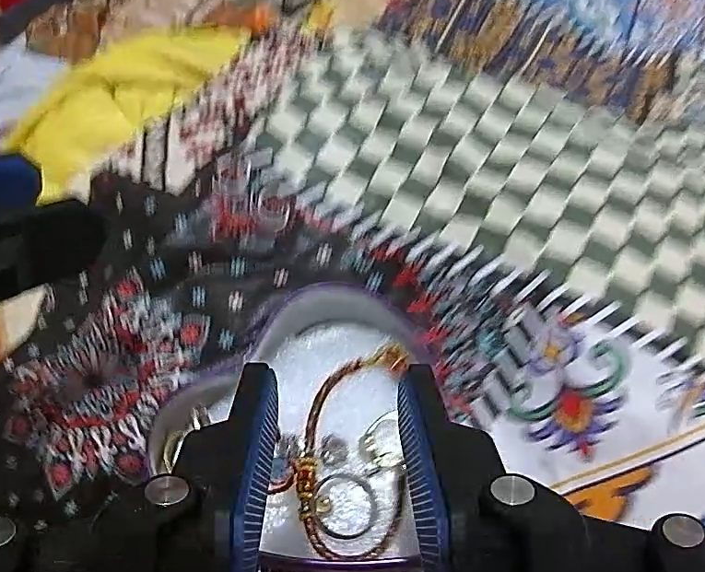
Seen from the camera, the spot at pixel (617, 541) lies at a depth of 7.3cm.
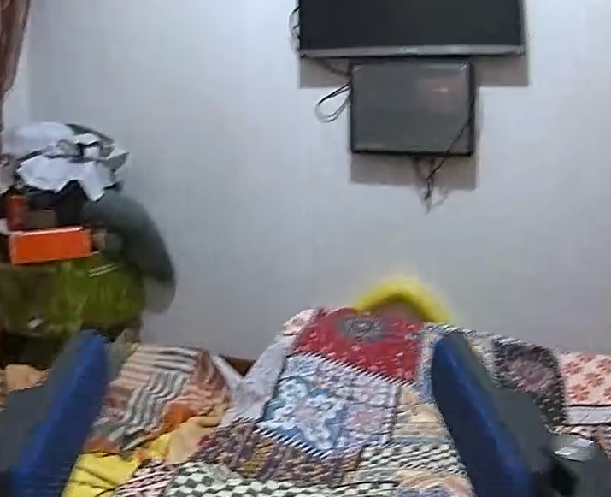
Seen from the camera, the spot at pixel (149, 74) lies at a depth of 192.7cm.
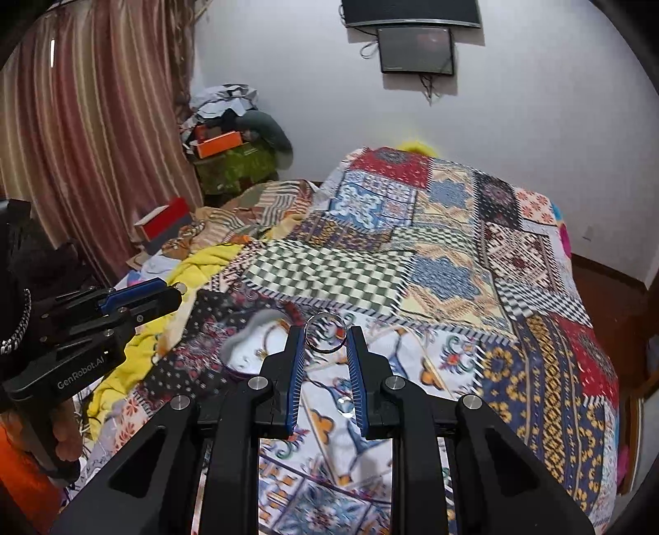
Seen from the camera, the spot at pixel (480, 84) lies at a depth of 84.9cm.
